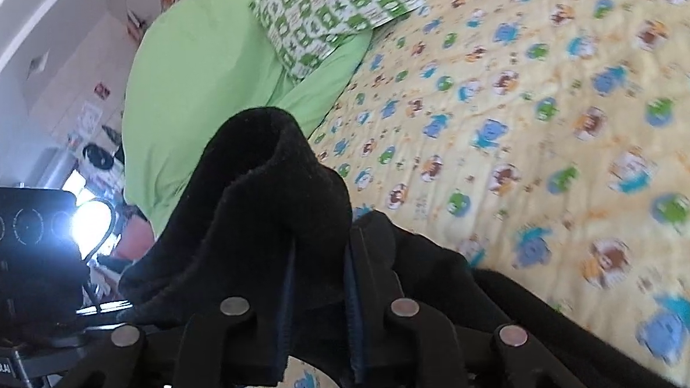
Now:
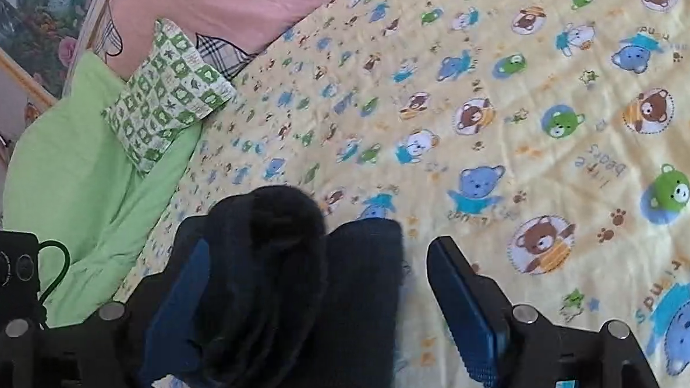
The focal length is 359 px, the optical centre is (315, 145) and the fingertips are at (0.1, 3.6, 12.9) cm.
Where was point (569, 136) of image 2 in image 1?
out of view
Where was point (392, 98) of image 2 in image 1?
out of view
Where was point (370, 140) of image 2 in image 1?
[668, 179]
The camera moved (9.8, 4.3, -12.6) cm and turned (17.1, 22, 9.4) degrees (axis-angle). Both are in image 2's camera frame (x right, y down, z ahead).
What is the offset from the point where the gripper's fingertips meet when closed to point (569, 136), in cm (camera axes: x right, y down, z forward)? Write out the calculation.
In image 1: out of view, so can't triangulate
Depth by eye ≈ 15.8 cm
Right of the camera ≈ 13.6 cm
Down from the camera ≈ -0.5 cm
Offset = (right, down, depth) − fingertips = (13.6, -0.5, 15.8) − (0.1, 3.6, 12.9) = (13.5, -4.1, 2.9) cm
Between the fingers? no
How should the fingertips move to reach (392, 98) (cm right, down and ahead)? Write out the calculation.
In image 1: out of view, so can't triangulate
Depth by eye ≈ 32.9 cm
Right of the camera ≈ 7.2 cm
Down from the camera ≈ -4.4 cm
Offset = (right, down, depth) − fingertips = (7.2, -4.4, 32.9) − (0.1, 3.6, 12.9) = (7.1, -8.0, 20.0) cm
Between the fingers? no
